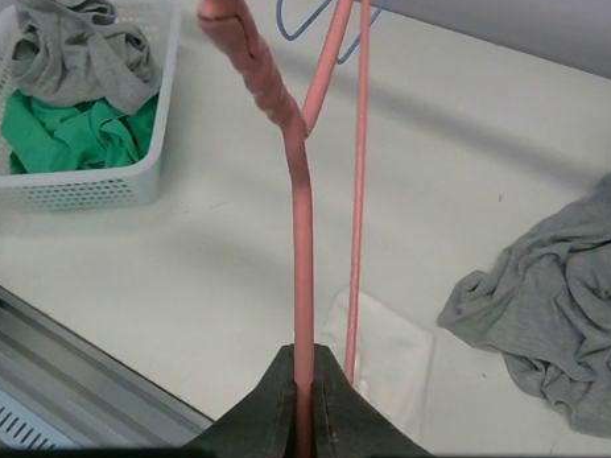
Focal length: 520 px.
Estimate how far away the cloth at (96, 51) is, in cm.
61.6
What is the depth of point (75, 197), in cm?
62.5
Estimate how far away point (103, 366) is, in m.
0.56
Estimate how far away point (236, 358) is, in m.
0.57
